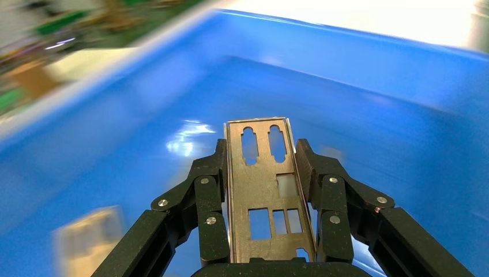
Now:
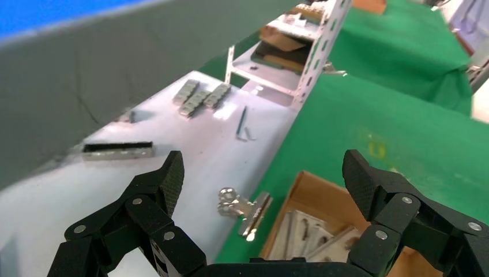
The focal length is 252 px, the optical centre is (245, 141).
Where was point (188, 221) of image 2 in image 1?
hidden
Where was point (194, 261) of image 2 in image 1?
on the gripper
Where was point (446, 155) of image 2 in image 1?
out of view
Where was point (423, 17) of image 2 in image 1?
out of view
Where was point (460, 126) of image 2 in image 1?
out of view
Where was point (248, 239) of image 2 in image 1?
out of view
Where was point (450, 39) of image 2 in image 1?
out of view
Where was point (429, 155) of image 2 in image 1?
out of view
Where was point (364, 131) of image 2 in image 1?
out of view
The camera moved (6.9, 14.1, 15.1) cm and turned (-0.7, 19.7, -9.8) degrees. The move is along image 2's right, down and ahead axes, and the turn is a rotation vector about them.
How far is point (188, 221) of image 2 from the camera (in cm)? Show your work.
Match in image 1: hidden, so can't triangulate
Depth by eye ~ 43.1 cm
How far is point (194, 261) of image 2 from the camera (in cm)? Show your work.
Match in image 1: it moves with the camera, so can't triangulate
Depth by eye ~ 7.7 cm
